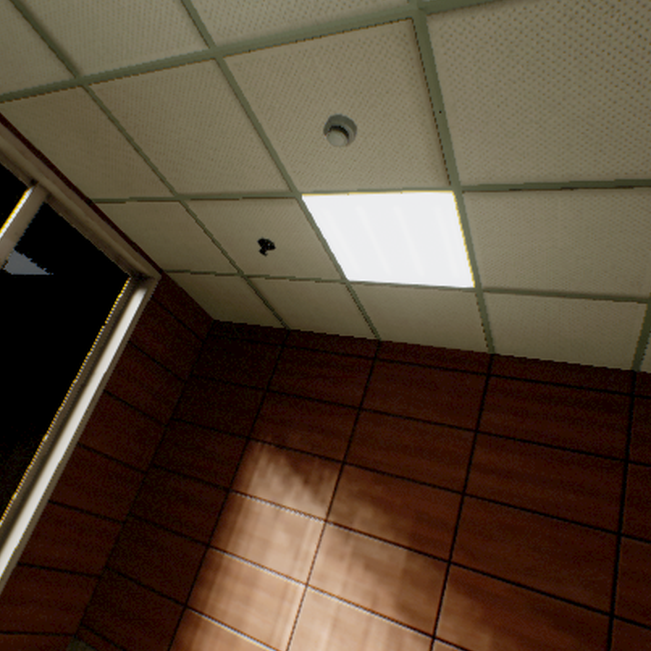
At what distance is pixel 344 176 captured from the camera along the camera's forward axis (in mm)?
3028

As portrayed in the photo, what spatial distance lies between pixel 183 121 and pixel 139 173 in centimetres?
79

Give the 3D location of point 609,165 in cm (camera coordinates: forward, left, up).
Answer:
(245, -128, 72)

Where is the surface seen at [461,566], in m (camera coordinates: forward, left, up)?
(3.74, -0.96, -1.72)

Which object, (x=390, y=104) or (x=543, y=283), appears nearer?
(x=390, y=104)

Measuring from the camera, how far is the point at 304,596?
157 inches

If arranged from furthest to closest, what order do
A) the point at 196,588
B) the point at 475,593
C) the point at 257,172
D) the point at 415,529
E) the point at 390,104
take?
1. the point at 196,588
2. the point at 415,529
3. the point at 475,593
4. the point at 257,172
5. the point at 390,104

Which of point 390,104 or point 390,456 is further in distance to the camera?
point 390,456

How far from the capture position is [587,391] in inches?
160

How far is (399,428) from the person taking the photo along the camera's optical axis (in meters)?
4.41

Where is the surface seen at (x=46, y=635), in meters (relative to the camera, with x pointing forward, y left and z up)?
(4.20, 2.39, -2.64)

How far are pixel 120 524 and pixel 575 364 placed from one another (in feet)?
14.1

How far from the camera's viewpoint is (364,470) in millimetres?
4332

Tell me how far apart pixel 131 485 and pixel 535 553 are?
3.58m

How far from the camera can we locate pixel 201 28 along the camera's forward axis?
2.42 m

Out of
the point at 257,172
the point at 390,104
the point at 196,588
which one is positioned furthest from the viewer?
the point at 196,588

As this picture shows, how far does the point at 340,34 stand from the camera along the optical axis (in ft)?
7.36

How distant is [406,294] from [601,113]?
1955 millimetres

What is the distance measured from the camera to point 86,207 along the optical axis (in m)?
4.15

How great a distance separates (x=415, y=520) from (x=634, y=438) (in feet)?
5.41

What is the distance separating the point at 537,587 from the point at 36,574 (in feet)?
12.6

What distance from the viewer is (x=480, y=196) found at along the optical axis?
9.37ft

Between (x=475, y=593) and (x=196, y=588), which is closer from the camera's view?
(x=475, y=593)
